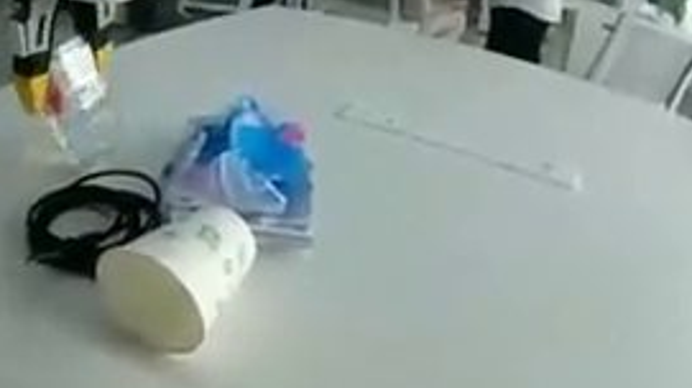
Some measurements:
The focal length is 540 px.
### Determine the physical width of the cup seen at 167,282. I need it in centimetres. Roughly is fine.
7 cm

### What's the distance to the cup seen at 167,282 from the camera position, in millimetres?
285 mm

